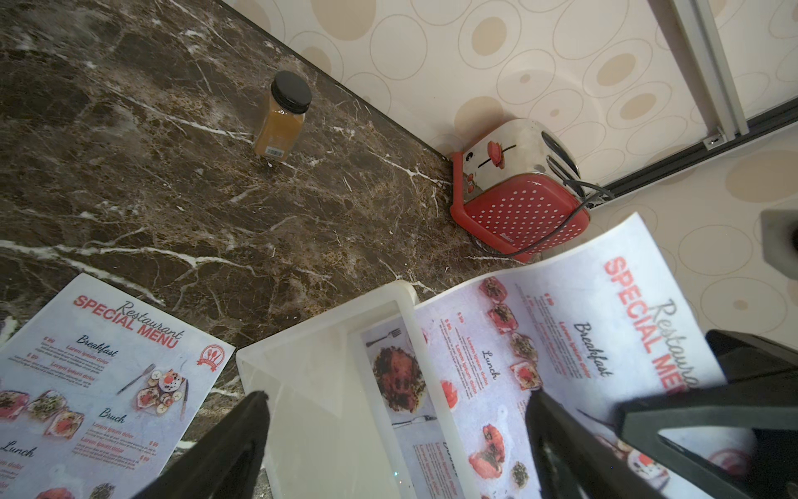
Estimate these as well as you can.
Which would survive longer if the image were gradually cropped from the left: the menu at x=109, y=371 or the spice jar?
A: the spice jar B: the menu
A
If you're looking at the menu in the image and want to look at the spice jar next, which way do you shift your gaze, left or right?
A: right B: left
A
